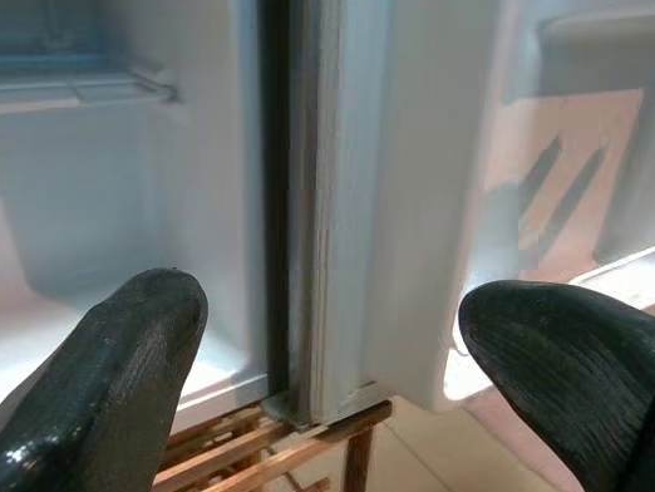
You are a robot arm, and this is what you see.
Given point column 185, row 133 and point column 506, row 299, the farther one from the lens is point column 185, row 133.
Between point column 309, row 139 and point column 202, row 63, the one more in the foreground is point column 309, row 139.
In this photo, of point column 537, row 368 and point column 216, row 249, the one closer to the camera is point column 537, row 368.
